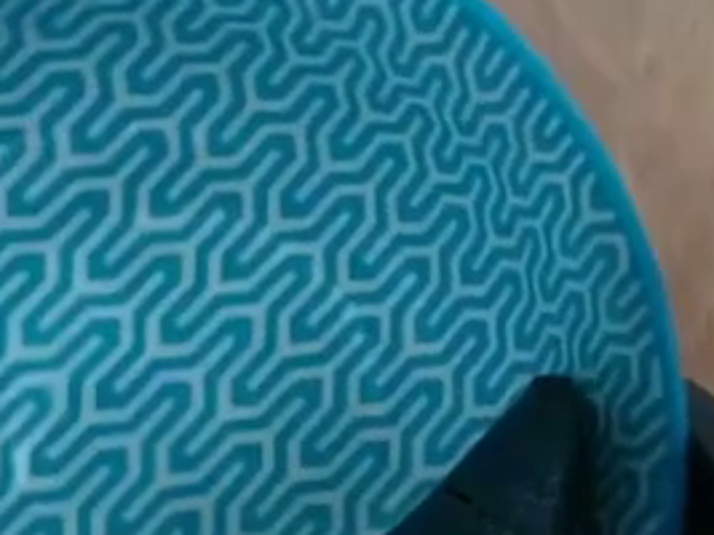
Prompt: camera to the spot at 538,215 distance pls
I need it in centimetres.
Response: I'd say 10.6 cm.

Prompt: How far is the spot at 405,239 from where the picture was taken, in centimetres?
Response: It's 11.9 cm away.

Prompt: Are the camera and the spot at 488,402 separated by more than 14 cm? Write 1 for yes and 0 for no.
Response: 0

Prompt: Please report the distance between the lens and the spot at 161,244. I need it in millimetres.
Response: It's 127 mm away.

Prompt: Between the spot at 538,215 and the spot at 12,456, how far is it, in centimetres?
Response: My estimate is 8.0 cm.

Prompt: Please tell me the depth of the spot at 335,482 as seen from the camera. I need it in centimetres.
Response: Close to 12.2 cm.

